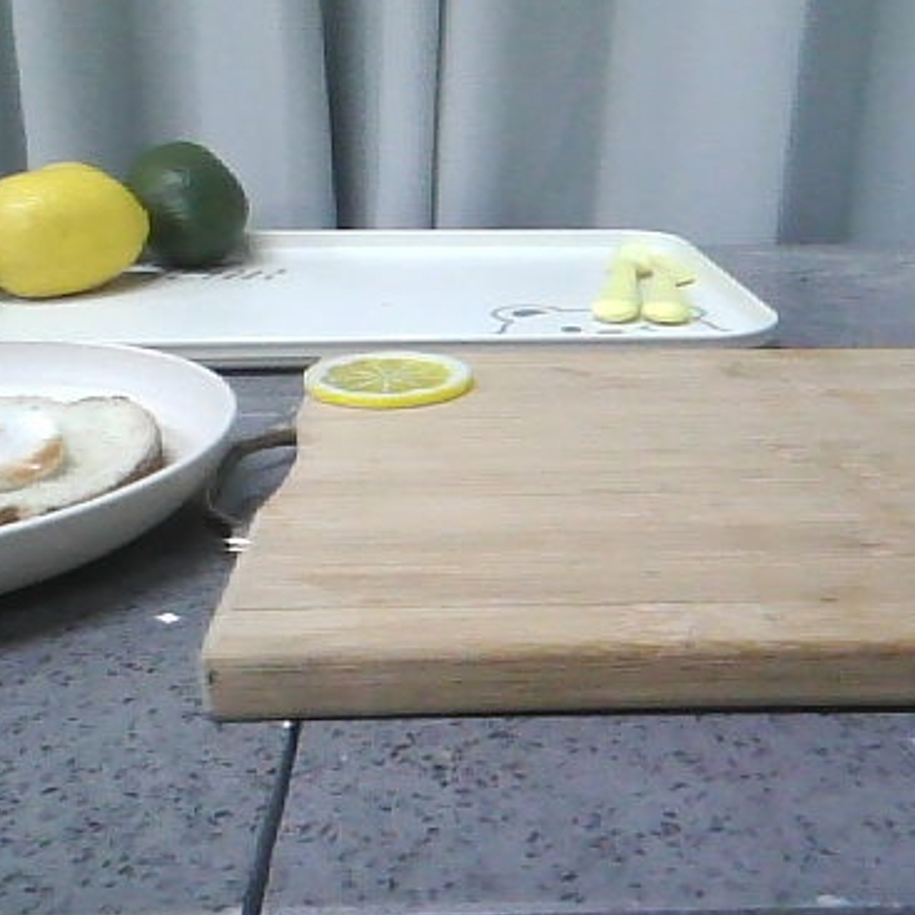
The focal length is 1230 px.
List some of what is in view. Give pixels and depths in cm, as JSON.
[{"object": "white round plate", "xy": [193, 415], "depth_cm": 39.4}, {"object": "white rectangular tray", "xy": [597, 305], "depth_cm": 57.0}, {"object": "lemon slice", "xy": [442, 380], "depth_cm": 41.2}, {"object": "grey curtain", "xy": [781, 108], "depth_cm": 78.5}, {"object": "yellow lemon", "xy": [46, 230], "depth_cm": 58.9}, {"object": "green lime", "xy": [198, 210], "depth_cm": 65.6}]
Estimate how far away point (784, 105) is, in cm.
78.5
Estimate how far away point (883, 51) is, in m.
0.843
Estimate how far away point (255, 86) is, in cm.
74.7
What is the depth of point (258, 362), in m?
0.497
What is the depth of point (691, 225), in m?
0.824
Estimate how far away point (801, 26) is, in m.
0.771
